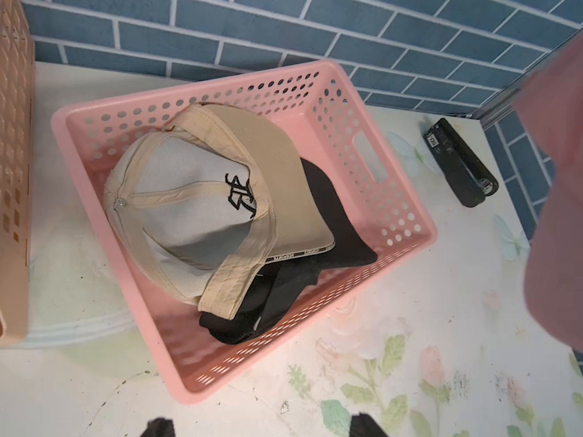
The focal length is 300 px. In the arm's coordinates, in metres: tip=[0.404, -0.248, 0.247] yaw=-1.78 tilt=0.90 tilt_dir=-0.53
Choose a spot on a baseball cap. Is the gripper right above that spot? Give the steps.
Baseball cap: pixel (210, 206)
Spot straight below the gripper: (187, 394)
Error right in the image ≈ 0.010 m
Error up in the image ≈ 0.154 m
Image right, in the arm's axes = (cos(yaw), sin(yaw)) = (cos(-1.78), sin(-1.78)) = (-0.208, -0.978)
Image up, in the arm's axes = (-sin(yaw), cos(yaw)) = (0.978, -0.208)
Move = error right × image right + error up × image up = 0.010 × (-0.208, -0.978) + 0.154 × (0.978, -0.208) = (0.149, -0.042) m
New position = tip + move = (0.404, -0.248) + (0.149, -0.042) = (0.553, -0.290) m
Distance to move = √(0.149² + (-0.042)²) = 0.155 m
Lined up (within 0.02 m)? 0.155 ≥ 0.02, so no
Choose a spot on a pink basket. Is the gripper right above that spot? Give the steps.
Pink basket: pixel (305, 96)
Spot straight below the gripper: (187, 394)
Error right in the image ≈ 0.141 m
Error up in the image ≈ 0.360 m
Image right, in the arm's axes = (cos(yaw), sin(yaw)) = (cos(-1.78), sin(-1.78)) = (-0.208, -0.978)
Image up, in the arm's axes = (-sin(yaw), cos(yaw)) = (0.978, -0.208)
Move = error right × image right + error up × image up = 0.141 × (-0.208, -0.978) + 0.360 × (0.978, -0.208) = (0.323, -0.213) m
New position = tip + move = (0.404, -0.248) + (0.323, -0.213) = (0.727, -0.461) m
Distance to move = √(0.323² + (-0.213)²) = 0.387 m
Lined up (within 0.02 m)? 0.387 ≥ 0.02, so no
